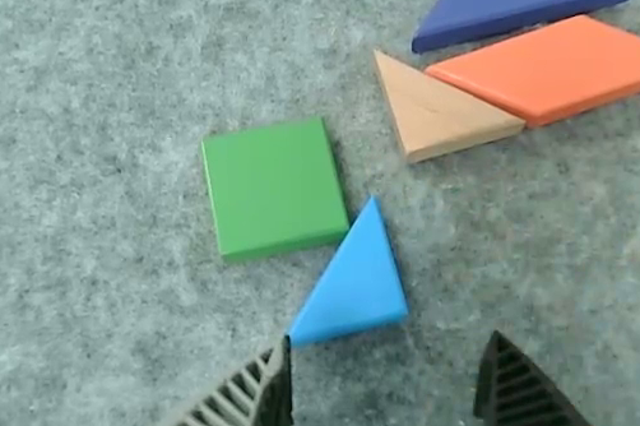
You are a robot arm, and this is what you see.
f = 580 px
**Question:** If I drag the green square straight away from the bare-wood triangle at column 440, row 119, which way does it move in the image, right or left?
**Answer:** Left.

**Question:** Would the green square have a smaller row number than the bare-wood triangle at column 440, row 119 in an image array where row 0 is the top?
**Answer:** No.

**Question:** Putting the bare-wood triangle at column 440, row 119 and the green square in a lunchbox without changing their sideways order in the image, on which side does the green square end up: right or left?
**Answer:** Left.

